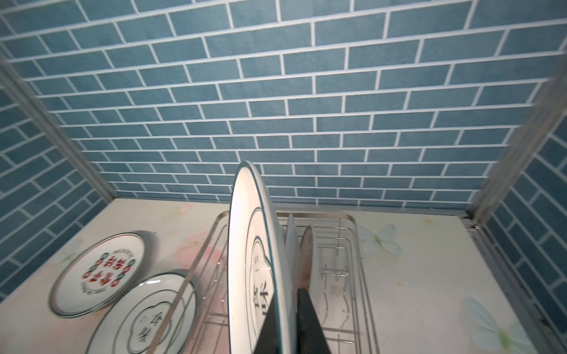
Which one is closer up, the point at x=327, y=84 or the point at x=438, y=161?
point at x=327, y=84
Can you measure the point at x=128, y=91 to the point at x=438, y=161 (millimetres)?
783
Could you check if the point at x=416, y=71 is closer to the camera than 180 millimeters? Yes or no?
no
